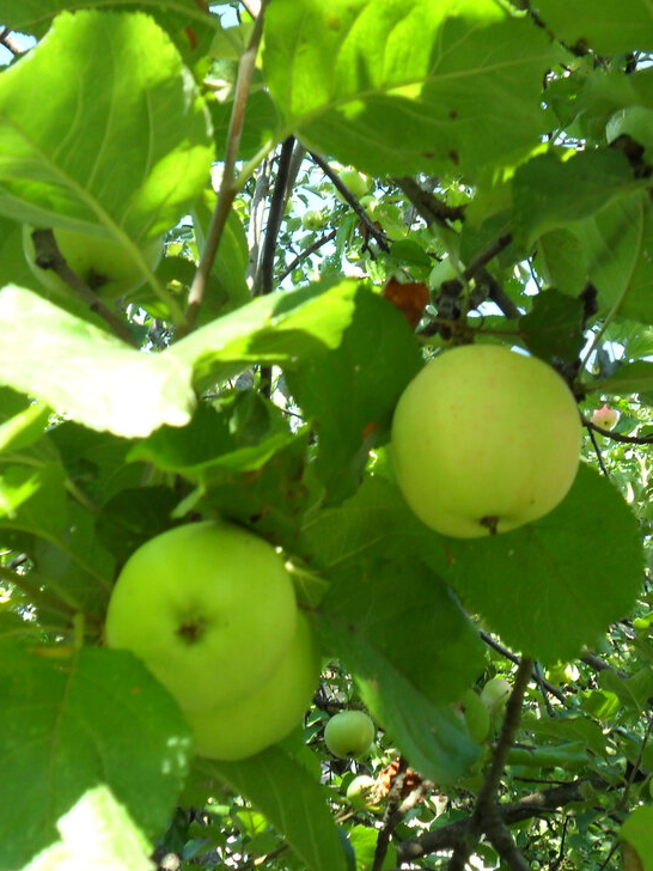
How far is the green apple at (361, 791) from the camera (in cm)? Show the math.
Endpoints: (361, 774), (361, 808)
Real size ~ 2.8 cm
Apparent size = 808 - 774 = 34 px
Focal length ~ 980 px
Depth = focal length * real size / apparent size = 980 * 2.8 / 34 = 80.7 cm
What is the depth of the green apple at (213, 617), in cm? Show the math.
Endpoints: (105, 620), (298, 620)
Real size ~ 5.2 cm
Apparent size = 298 - 105 = 193 px
Depth = focal length * real size / apparent size = 980 * 5.2 / 193 = 26.4 cm
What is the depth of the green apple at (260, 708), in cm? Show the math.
Endpoints: (197, 755), (316, 648)
Real size ~ 4.9 cm
Apparent size = sqrt((316 - 197)**2 + (755 - 648)**2) = 160 px
Depth = focal length * real size / apparent size = 980 * 4.9 / 160 = 30.0 cm
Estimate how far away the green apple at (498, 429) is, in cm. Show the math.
Endpoints: (482, 344), (482, 538)
Real size ~ 6.1 cm
Apparent size = 538 - 344 = 194 px
Depth = focal length * real size / apparent size = 980 * 6.1 / 194 = 30.8 cm
